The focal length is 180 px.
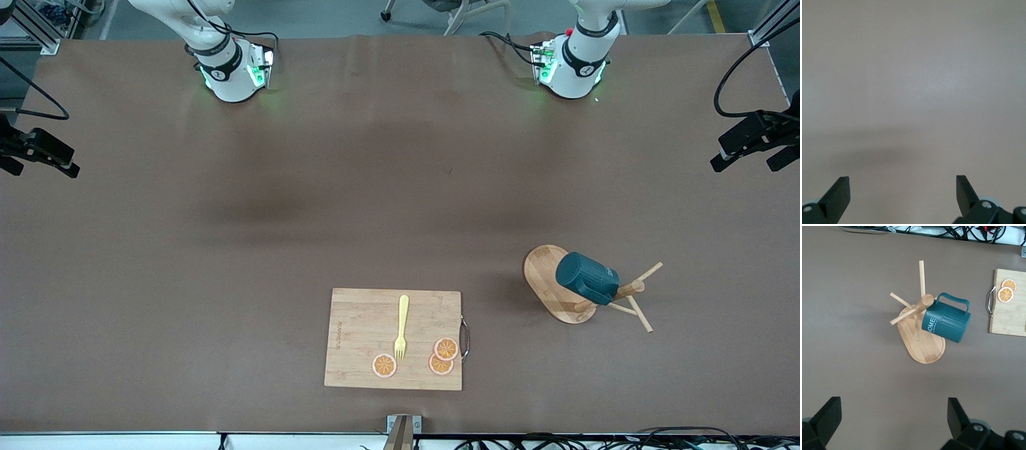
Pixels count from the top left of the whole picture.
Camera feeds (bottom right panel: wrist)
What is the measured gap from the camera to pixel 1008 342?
0.706 m

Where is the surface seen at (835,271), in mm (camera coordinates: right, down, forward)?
(-271, -231, 615)

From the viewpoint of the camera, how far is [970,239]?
27.00 inches

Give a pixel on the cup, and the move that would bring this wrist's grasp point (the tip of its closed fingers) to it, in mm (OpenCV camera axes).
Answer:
(946, 322), offset (91, -98, 249)

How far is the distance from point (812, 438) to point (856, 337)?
563 mm

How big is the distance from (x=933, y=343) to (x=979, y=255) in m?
0.373

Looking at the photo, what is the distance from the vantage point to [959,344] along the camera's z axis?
679 mm

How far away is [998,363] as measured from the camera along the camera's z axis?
0.702 meters

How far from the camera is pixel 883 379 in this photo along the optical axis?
64.3 centimetres

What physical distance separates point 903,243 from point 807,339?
1.566 feet

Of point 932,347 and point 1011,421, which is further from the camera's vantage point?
point 1011,421

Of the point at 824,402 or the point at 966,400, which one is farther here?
the point at 966,400

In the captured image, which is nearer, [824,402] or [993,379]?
[824,402]

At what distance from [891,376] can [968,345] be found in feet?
1.000

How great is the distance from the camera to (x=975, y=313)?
687 mm

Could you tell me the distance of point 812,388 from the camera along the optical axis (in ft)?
1.997

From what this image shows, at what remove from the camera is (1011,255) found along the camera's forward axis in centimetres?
70.2

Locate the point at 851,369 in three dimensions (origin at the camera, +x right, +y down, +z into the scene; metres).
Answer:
(-0.221, 0.111, 0.626)
